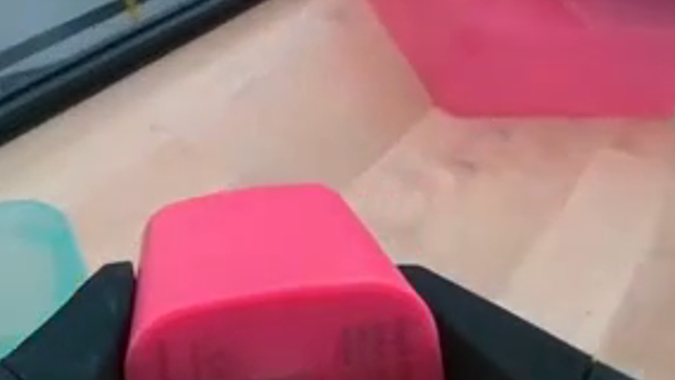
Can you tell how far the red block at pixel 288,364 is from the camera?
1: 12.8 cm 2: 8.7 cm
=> 2
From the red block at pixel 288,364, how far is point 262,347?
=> 0.4 cm
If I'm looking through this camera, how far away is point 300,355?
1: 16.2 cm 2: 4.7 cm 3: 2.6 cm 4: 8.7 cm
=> 4
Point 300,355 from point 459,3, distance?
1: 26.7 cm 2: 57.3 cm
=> 2
